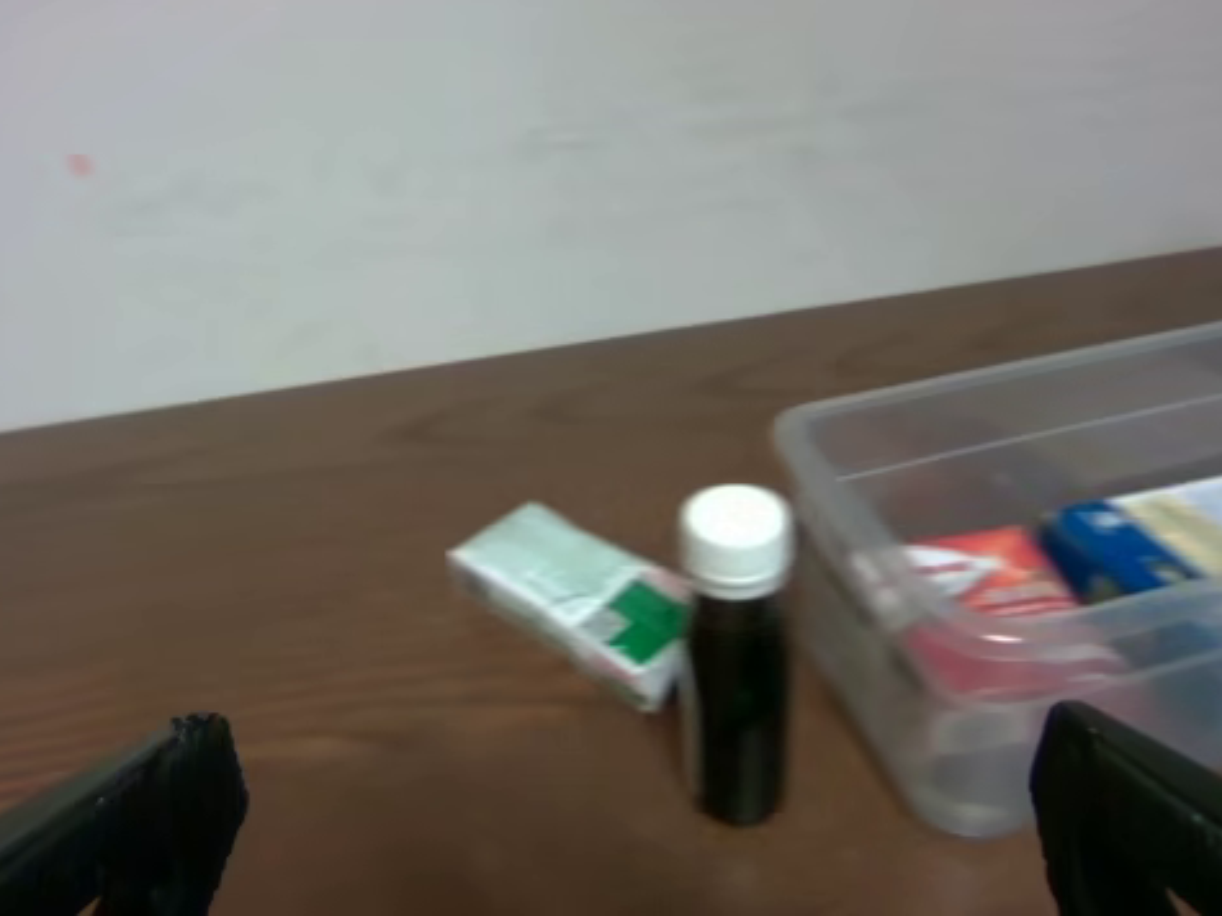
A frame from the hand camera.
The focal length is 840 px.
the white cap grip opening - 0.031 m
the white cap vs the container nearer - the white cap
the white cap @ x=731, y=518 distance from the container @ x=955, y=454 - 0.152 m
